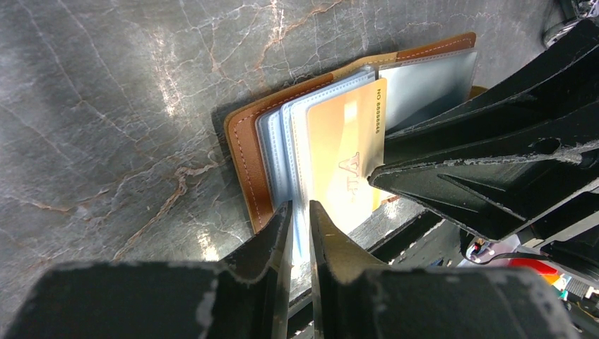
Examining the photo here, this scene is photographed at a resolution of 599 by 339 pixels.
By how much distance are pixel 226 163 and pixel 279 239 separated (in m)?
0.049

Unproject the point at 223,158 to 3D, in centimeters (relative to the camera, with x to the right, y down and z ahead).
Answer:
(-3.4, -0.5, 12.8)

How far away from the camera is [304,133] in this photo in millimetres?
135

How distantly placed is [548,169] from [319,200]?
113mm

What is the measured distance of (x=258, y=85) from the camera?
126mm

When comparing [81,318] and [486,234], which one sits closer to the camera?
[81,318]

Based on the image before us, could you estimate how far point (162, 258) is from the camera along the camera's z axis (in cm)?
12.6

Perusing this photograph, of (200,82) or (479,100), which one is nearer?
(200,82)

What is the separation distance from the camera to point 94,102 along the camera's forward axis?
0.092 m

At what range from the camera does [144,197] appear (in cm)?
11.2

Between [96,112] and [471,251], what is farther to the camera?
[471,251]

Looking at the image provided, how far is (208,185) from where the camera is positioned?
128 mm

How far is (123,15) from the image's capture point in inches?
3.51

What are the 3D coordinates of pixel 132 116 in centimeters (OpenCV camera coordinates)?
(-5.7, -1.8, 10.0)

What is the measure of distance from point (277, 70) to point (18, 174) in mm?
93

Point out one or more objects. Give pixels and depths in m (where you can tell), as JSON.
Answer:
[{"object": "clear sleeve", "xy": [282, 162]}, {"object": "holder", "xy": [247, 159], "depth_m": 0.127}]

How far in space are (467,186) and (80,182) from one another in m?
0.170

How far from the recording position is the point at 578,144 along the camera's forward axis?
0.122 meters
